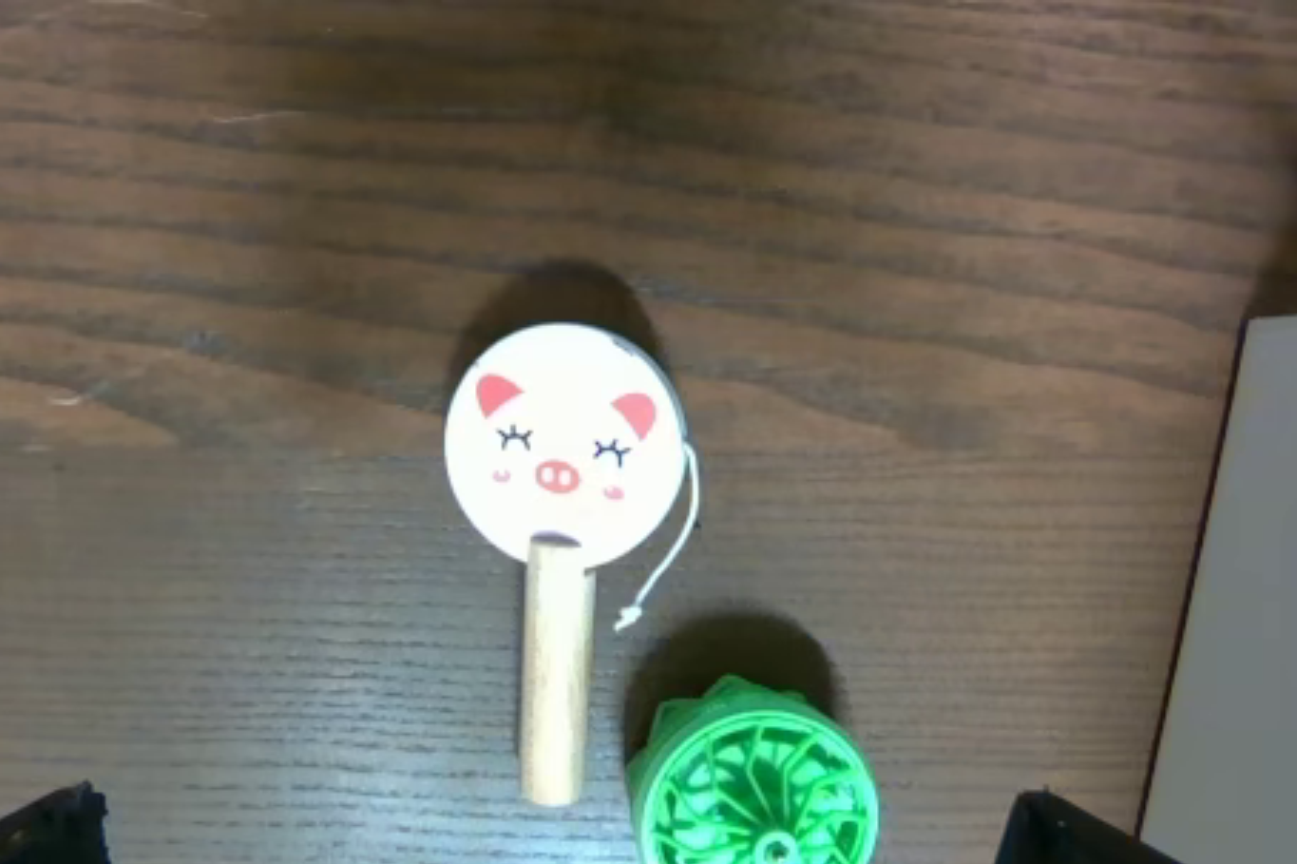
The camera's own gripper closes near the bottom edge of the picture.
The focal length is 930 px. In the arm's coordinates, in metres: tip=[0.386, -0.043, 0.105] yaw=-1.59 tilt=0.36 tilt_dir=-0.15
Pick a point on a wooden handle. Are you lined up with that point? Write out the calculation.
Wooden handle: pixel (562, 583)
Where the gripper would land: (511, 611)
Error right in the image ≈ 0.010 m
Error up in the image ≈ 0.010 m
Image right, in the arm's axes = (cos(yaw), sin(yaw)) = (cos(-1.59), sin(-1.59)) = (-0.019, -1.000)
Image up, in the arm's axes = (-sin(yaw), cos(yaw)) = (1.000, -0.019)
Move = error right × image right + error up × image up = 0.010 × (-0.019, -1.000) + 0.010 × (1.000, -0.019) = (0.010, -0.010) m
Goal = tip + move = (0.386, -0.043) + (0.010, -0.010) = (0.396, -0.053) m
Distance to move = √(0.010² + (-0.010)²) = 0.014 m
Lined up (within 0.02 m)? 0.014 < 0.02, so yes
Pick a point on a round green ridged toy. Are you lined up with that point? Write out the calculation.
Round green ridged toy: pixel (751, 785)
Where the gripper would land: (511, 611)
Error right in the image ≈ 0.049 m
Error up in the image ≈ -0.031 m
Image right, in the arm's axes = (cos(yaw), sin(yaw)) = (cos(-1.59), sin(-1.59)) = (-0.019, -1.000)
Image up, in the arm's axes = (-sin(yaw), cos(yaw)) = (1.000, -0.019)
Move = error right × image right + error up × image up = 0.049 × (-0.019, -1.000) + (-0.031) × (1.000, -0.019) = (-0.032, -0.048) m
Goal = tip + move = (0.386, -0.043) + (-0.032, -0.048) = (0.354, -0.091) m
Distance to move = √((-0.032)² + (-0.048)²) = 0.058 m
Lined up (within 0.02 m)? 0.058 ≥ 0.02, so no
